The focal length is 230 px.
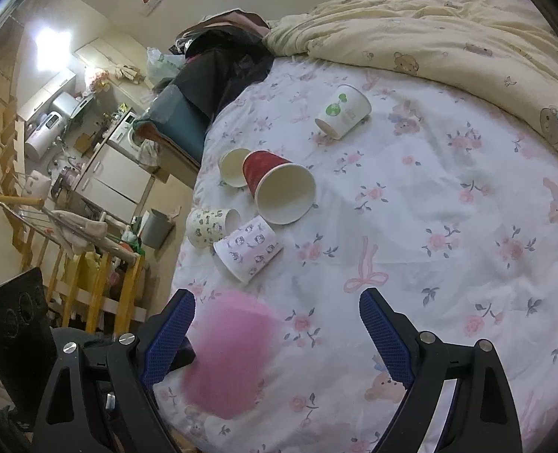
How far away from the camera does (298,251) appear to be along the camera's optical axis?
0.970 feet

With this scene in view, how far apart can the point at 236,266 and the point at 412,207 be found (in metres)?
0.221

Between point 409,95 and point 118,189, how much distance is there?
2676 mm

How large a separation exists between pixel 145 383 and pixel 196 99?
0.716 meters

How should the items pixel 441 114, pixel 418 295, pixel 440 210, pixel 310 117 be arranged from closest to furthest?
1. pixel 418 295
2. pixel 440 210
3. pixel 441 114
4. pixel 310 117

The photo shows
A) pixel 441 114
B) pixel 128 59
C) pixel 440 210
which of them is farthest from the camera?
pixel 128 59

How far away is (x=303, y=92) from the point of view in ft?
1.573

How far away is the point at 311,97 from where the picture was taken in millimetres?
452

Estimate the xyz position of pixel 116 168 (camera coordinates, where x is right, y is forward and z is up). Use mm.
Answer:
(-1835, 2067, 661)

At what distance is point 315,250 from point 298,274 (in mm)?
37

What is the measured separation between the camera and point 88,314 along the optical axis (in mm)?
1100

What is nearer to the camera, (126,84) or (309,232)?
(309,232)

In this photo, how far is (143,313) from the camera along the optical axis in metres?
1.314

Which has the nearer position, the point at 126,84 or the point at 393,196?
the point at 393,196

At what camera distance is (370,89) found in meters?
0.369

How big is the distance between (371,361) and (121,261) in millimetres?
2376

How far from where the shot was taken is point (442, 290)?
0.178 m

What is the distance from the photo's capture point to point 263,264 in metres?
0.289

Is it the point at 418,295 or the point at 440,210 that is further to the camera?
the point at 440,210

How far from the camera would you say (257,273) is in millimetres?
314

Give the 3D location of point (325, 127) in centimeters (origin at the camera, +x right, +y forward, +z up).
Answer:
(7.6, 34.4, 16.1)

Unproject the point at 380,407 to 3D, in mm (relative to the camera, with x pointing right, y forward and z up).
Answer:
(94, 147, -167)

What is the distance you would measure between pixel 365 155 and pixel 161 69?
113.8 centimetres
